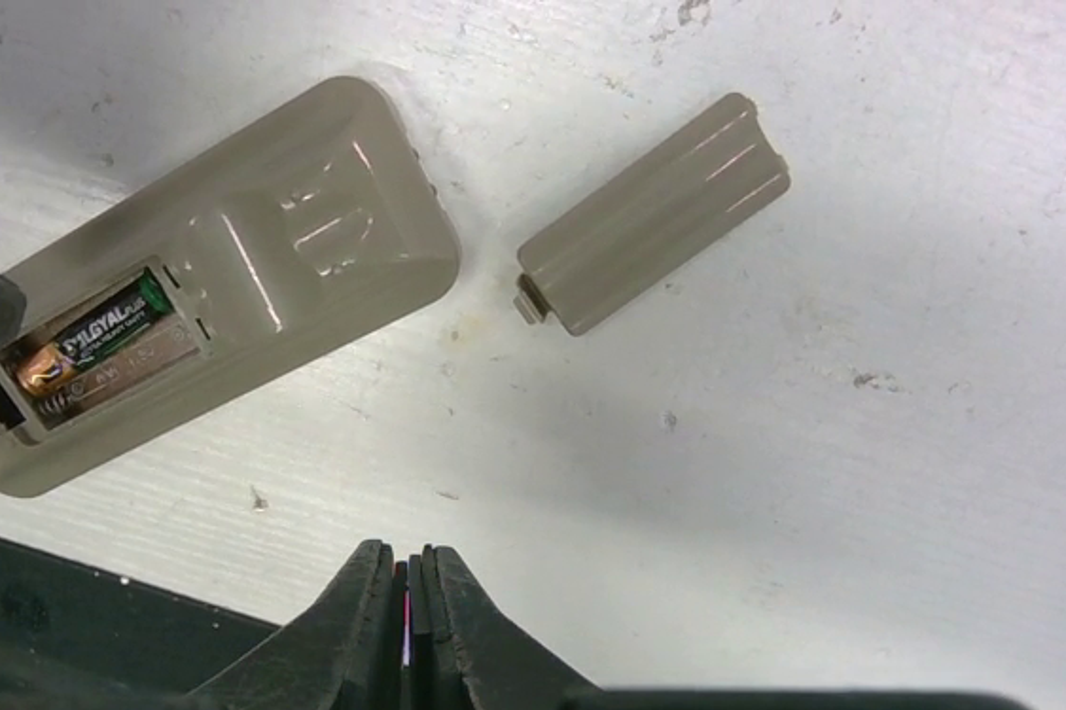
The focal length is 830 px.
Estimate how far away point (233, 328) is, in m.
0.18
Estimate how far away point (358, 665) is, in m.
0.09
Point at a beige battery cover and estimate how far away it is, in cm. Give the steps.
Location: (656, 213)
Endpoints: (520, 310), (766, 136)
Size in pixels = sqrt((766 - 520)**2 + (310 - 136)**2) = 301 px
Physical size ~ 6.1 cm
Depth = focal length * physical size / size in pixels = 830 * 6.1 / 301 = 16.8 cm
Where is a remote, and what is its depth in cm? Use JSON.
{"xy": [211, 284], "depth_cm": 17.3}
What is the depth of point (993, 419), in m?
0.19
